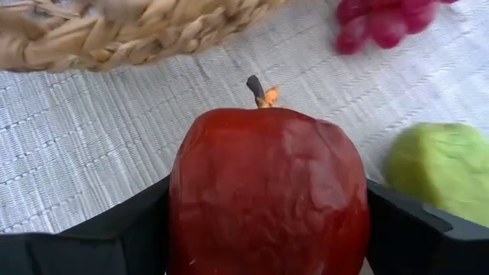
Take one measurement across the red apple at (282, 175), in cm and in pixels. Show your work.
Actual size ≈ 6.1 cm
Edge pixels: (170, 175), (364, 175)
Apparent size = 364 − 170 = 194 px
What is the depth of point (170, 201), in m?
0.075
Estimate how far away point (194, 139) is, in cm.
7.7
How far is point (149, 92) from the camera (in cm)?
14.8
